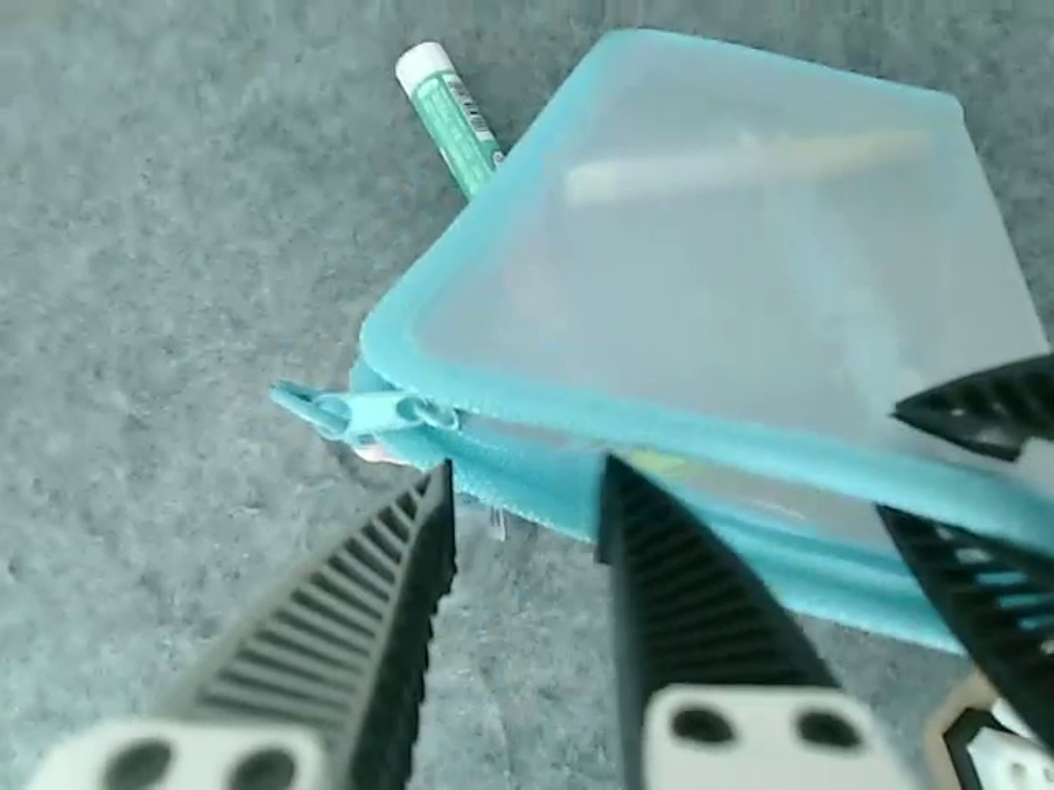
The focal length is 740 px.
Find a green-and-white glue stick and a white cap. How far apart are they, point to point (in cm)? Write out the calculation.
Green-and-white glue stick: at (448, 111), depth ≈ 25.9 cm
White cap: at (425, 58), depth ≈ 25.9 cm
Gap across the image ≈ 2.0 cm
Depth gap = 25.9 - 25.9 = 0.0 cm
Total distance = √(gap across the image² + depth gap²) = √(2.0² + 0.0²) = 2.0 cm
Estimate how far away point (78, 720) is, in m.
0.259
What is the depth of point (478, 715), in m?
0.252
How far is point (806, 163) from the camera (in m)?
0.231
